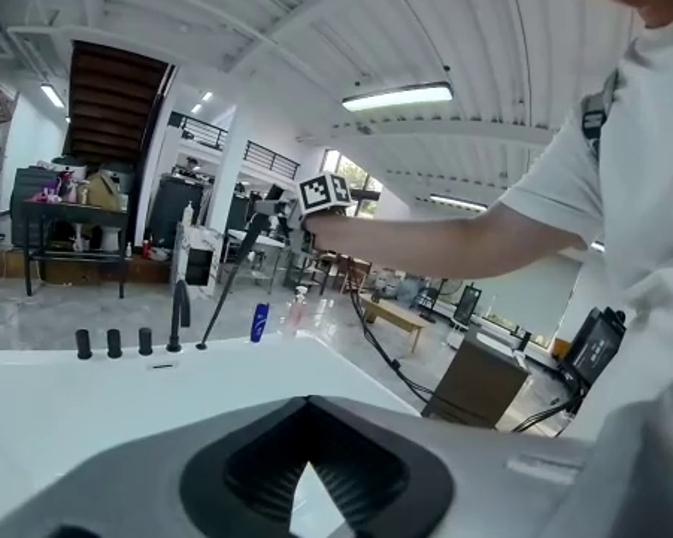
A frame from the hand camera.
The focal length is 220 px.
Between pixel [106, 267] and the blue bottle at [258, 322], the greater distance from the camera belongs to pixel [106, 267].
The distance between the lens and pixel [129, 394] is 1.4 ft.
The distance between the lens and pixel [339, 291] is 15.8 ft.
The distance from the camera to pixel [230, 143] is 8.1 ft.
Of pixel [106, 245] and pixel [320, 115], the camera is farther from pixel [320, 115].
